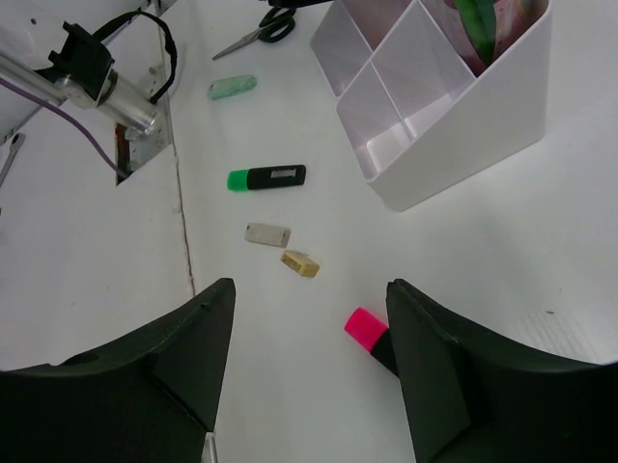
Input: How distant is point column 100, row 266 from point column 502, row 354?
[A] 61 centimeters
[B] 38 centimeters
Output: [A] 61 centimeters
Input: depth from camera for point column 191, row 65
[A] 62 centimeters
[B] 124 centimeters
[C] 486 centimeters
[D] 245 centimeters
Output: [A] 62 centimeters
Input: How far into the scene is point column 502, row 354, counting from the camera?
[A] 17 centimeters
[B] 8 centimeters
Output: [B] 8 centimeters
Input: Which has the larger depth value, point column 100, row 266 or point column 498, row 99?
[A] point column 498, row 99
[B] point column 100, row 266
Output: [B] point column 100, row 266
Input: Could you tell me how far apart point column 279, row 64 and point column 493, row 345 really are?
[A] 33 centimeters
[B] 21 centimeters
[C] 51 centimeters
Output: [C] 51 centimeters
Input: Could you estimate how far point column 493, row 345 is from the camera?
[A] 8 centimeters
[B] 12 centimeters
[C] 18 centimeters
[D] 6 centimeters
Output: [A] 8 centimeters
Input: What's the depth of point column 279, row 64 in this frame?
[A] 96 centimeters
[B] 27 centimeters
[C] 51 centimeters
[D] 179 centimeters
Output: [C] 51 centimeters
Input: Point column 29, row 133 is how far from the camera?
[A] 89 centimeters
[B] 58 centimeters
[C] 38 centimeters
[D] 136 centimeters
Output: [A] 89 centimeters
